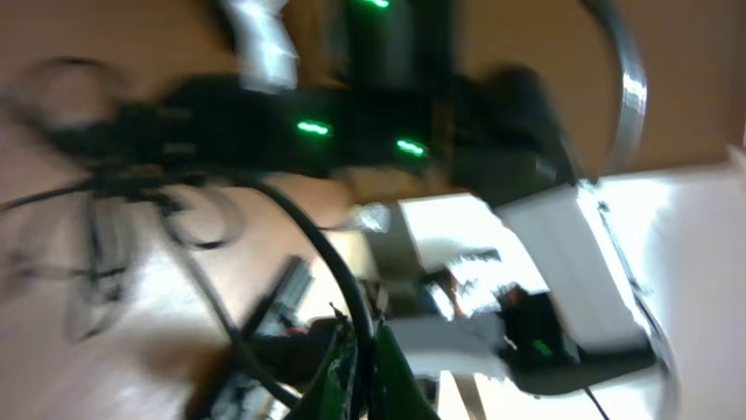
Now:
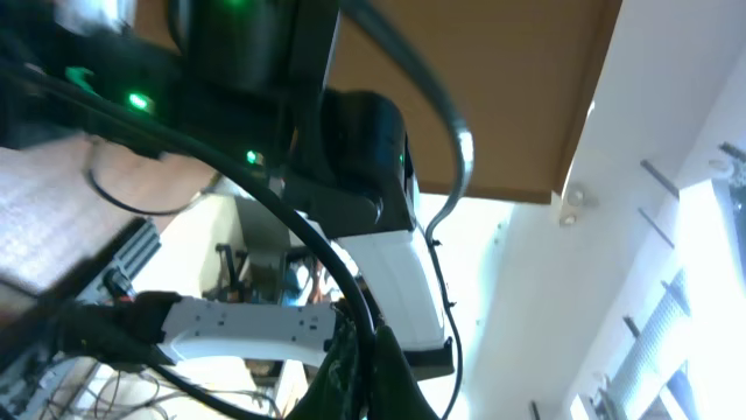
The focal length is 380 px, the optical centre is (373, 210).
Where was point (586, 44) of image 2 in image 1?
out of view
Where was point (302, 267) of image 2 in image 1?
[436, 287]
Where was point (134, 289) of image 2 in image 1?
[300, 319]
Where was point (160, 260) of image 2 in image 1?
[315, 293]
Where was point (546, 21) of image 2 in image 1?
out of view
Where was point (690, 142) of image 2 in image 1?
out of view
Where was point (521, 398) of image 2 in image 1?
out of view
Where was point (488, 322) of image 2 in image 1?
[668, 322]
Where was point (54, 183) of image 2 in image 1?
[227, 236]
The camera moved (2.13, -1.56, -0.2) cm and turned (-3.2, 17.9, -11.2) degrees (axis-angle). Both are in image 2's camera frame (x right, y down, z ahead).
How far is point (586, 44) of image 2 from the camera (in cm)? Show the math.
In image 1: out of view, so can't triangulate
Estimated depth ≈ 68.2 cm
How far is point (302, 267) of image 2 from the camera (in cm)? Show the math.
In image 1: (436, 287)
Lens distortion: small
Corrected for the turn = (436, 287) rotated by (3.2, -17.9, 11.2) degrees = (303, 264)
Shift in y = 264 - 267 = -3 px, too small to triangulate
Estimated depth ≈ 267.1 cm
